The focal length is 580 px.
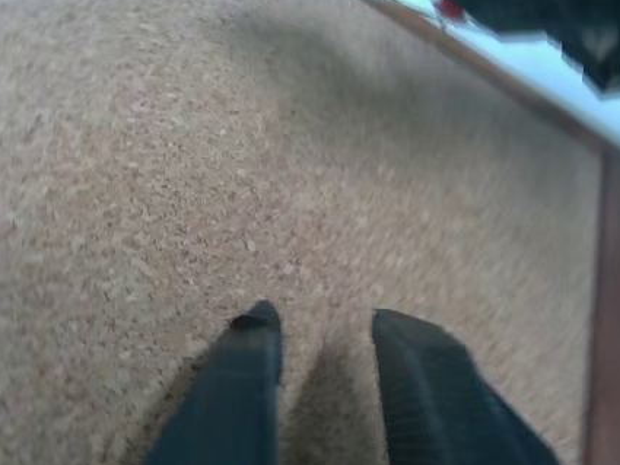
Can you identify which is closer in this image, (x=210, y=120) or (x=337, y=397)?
(x=337, y=397)

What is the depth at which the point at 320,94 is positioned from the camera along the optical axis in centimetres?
18.2

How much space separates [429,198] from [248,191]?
5.7 centimetres

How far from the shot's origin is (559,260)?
0.17 meters

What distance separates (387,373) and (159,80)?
0.10 metres

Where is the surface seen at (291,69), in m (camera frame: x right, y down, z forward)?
(-0.006, -0.051, 0.185)

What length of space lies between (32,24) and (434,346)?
0.421ft

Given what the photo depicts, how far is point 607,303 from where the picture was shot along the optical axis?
0.17 m

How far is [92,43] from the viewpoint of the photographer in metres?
0.15

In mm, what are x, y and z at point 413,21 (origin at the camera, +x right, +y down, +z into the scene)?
(46, -94, 265)

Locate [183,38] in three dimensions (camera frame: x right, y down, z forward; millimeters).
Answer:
(-37, -57, 171)

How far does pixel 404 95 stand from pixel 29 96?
0.412 feet

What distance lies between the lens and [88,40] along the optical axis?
151 mm

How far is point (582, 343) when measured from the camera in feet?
0.49

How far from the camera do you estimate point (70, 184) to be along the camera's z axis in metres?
0.11

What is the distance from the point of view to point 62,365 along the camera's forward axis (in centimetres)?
8.8

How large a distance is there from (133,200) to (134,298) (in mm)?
25

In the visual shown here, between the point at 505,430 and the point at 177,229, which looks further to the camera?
the point at 177,229

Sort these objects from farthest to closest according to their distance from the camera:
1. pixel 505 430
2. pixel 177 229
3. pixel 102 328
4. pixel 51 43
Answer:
pixel 51 43, pixel 177 229, pixel 102 328, pixel 505 430

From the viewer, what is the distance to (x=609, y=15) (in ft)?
0.44

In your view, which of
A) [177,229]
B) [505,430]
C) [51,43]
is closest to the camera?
[505,430]

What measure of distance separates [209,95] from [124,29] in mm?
32
